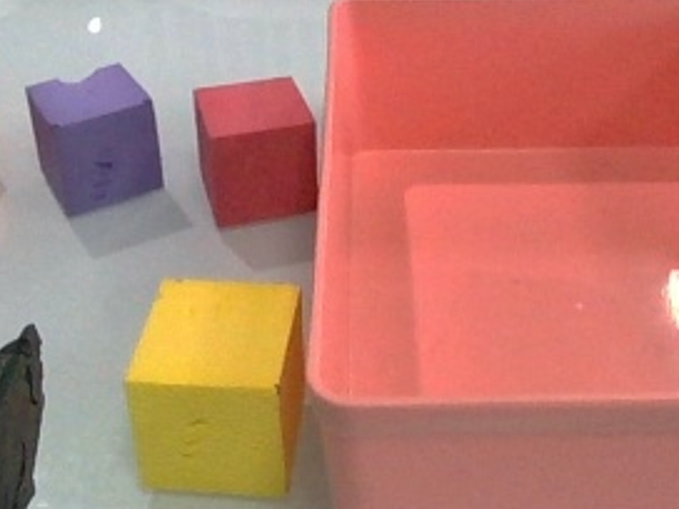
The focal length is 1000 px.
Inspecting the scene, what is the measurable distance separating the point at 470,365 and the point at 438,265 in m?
0.075

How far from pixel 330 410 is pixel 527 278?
0.762 feet

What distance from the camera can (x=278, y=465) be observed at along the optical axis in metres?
0.402

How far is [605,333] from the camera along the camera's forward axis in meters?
0.493

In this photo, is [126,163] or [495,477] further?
[126,163]

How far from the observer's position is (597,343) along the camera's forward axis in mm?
487

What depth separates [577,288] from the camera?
518 mm

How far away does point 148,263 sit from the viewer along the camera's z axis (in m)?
0.549

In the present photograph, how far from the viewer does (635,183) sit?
0.592 m

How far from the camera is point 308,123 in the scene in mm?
540

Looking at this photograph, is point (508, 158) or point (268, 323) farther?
point (508, 158)

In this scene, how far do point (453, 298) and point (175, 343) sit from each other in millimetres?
171

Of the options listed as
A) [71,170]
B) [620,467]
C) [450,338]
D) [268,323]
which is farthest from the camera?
[71,170]

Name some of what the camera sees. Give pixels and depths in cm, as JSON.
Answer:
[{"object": "red bin", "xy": [610, 505], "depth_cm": 35.0}]

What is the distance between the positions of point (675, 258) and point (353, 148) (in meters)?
0.196

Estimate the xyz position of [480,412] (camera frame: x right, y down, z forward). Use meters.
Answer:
(0.044, 0.049, 0.318)

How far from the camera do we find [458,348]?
486mm

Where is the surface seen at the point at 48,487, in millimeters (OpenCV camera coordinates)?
(-121, 96, 427)
